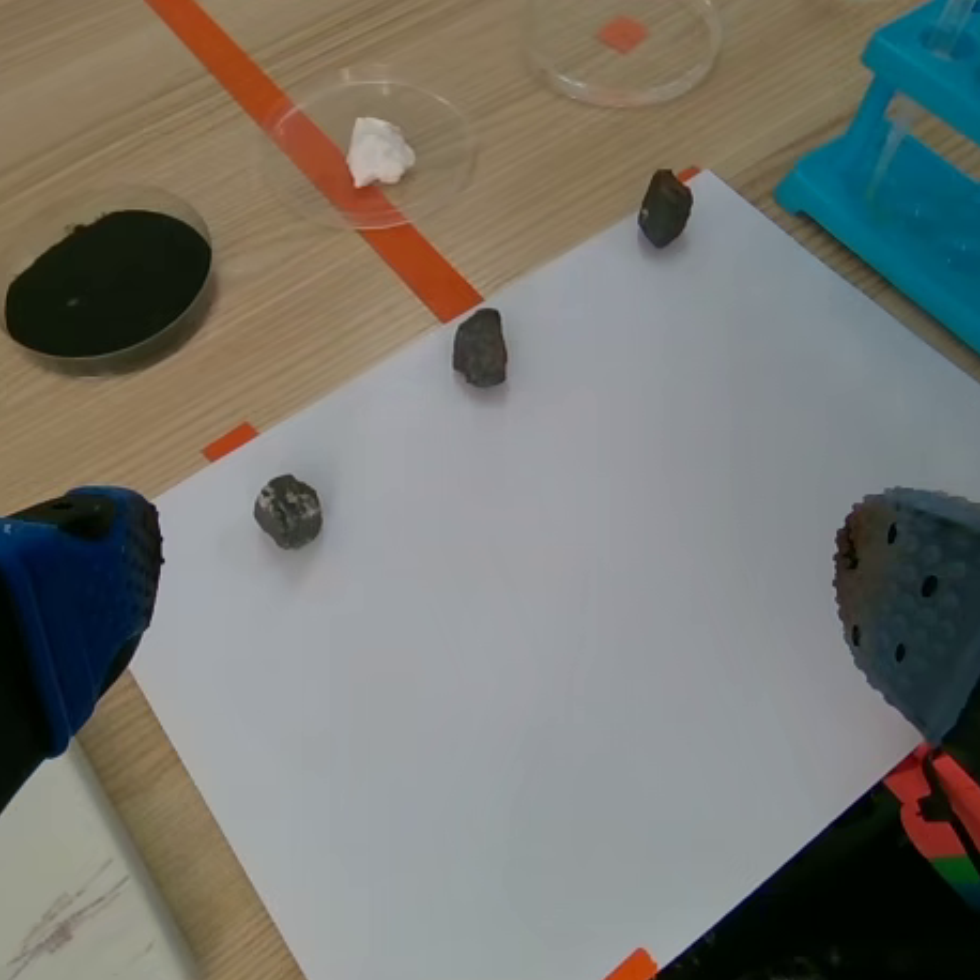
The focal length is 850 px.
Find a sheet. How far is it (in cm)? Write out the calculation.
Position in the image: (589, 640)
Edge pixels: (501, 390), (782, 860)
Span in the image = √((782 − 501)² + (860 − 390)²) = 548 px
Real span ≈ 17.5 cm
Depth = focal length × real span / span in the image = 850 × 17.5 / 548 = 27.1 cm
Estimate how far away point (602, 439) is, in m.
0.296
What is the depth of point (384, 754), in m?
0.249
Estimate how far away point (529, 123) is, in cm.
37.0
